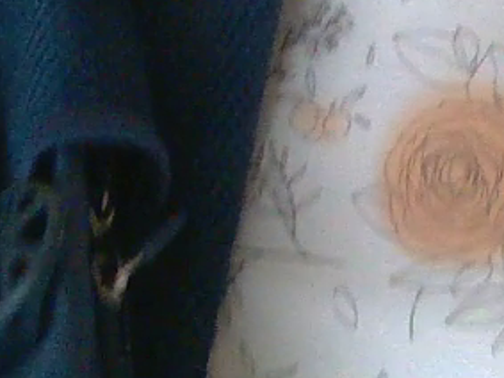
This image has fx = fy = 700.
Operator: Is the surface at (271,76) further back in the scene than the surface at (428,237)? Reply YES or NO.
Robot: YES
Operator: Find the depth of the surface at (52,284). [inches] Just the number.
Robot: 5.4
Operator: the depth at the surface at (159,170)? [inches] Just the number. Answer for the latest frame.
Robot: 6.3
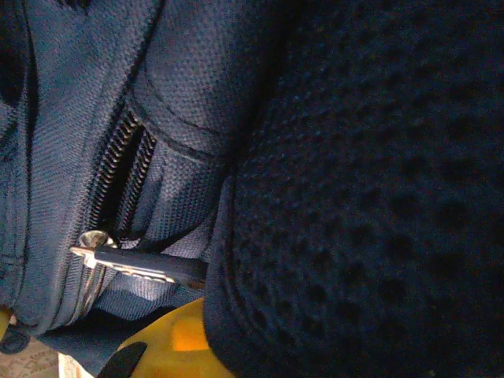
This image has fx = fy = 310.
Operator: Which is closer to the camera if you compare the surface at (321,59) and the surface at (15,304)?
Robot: surface at (321,59)
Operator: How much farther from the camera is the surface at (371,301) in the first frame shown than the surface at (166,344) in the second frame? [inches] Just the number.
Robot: 4.4
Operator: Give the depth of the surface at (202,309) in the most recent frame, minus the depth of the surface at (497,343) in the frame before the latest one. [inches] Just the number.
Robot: -3.2
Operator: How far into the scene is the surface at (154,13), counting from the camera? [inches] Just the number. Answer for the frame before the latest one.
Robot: 7.8
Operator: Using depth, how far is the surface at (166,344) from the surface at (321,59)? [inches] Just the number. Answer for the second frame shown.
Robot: 2.8
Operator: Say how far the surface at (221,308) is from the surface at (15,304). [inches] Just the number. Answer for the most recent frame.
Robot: 6.0
